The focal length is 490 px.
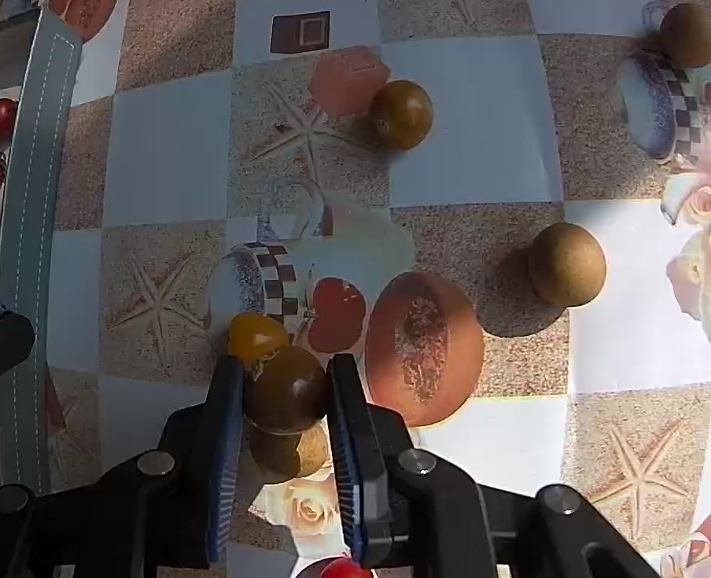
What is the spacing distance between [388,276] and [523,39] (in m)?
0.106

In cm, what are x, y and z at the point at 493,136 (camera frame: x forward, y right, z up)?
(16.3, 5.1, 5.3)

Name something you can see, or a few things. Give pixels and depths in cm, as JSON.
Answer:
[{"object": "patterned tablecloth", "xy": [452, 122], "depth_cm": 16.6}, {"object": "dark orange-brown tomato", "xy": [285, 389], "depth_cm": 11.7}, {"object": "tan round fruit", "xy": [291, 452], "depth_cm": 15.2}]

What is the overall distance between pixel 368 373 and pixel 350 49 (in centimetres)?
12.4

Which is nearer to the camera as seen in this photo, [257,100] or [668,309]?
[668,309]

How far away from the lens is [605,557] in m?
0.060

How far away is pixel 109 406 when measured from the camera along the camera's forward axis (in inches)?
7.44

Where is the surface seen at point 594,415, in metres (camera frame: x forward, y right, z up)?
(0.152, 0.085, -0.045)

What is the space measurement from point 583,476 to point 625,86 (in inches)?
5.62

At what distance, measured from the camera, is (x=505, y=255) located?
161mm

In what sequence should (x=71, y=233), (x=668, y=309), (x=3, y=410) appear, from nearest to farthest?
(x=668, y=309)
(x=3, y=410)
(x=71, y=233)

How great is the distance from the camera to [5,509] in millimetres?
56

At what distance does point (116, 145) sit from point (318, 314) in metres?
0.122

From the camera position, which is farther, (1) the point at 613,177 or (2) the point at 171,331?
(2) the point at 171,331

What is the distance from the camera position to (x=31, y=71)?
17.0cm

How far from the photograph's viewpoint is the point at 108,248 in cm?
19.2

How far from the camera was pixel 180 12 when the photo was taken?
19.1 centimetres

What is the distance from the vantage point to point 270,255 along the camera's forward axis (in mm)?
177
